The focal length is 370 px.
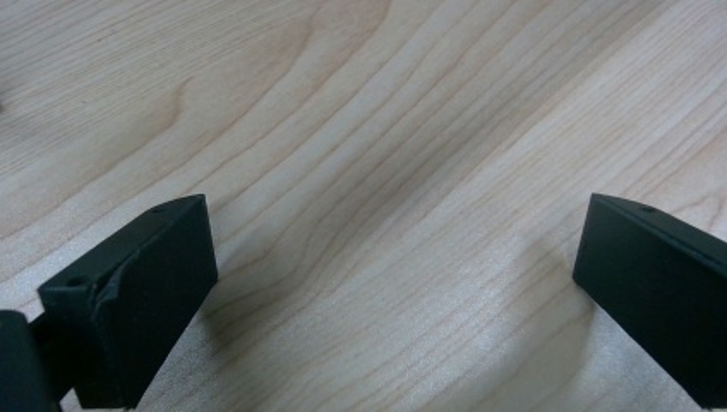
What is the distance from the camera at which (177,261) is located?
0.075 metres

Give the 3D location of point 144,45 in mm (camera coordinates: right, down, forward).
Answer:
(-83, -61, 140)

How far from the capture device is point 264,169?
0.117 meters

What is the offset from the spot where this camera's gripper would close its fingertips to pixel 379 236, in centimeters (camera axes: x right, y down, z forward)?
(-0.5, 0.1, -0.5)

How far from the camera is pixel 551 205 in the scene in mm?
113

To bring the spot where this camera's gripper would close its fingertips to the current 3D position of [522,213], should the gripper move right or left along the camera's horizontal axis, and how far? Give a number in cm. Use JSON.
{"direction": "right", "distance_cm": 3.8}

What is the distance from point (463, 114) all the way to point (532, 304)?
0.214 feet

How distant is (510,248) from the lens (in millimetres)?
107

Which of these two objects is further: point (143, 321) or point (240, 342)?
point (240, 342)

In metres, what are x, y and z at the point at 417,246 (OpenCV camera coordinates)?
(0.015, 0.011, 0.107)

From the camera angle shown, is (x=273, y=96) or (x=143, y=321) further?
(x=273, y=96)

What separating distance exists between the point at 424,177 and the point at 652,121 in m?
0.084

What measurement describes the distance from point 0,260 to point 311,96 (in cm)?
10.2

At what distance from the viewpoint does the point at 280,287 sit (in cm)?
10.2

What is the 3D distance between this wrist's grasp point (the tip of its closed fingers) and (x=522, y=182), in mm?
43

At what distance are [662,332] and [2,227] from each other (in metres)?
0.166

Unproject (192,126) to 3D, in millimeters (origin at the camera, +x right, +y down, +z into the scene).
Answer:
(-57, -27, 124)

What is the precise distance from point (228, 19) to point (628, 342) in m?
0.171

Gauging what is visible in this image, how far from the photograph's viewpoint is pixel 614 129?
12.5cm

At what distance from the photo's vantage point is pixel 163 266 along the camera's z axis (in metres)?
0.071

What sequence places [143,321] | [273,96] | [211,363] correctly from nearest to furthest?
[143,321] → [211,363] → [273,96]

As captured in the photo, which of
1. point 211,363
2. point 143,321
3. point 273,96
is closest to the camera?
point 143,321

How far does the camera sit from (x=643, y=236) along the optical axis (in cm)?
6.9

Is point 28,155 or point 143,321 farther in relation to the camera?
point 28,155

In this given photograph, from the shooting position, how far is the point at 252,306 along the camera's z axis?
100 mm

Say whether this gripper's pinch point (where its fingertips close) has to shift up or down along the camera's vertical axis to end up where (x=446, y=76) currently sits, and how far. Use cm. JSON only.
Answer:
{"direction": "up", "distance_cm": 5.5}

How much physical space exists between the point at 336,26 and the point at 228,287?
0.106 metres
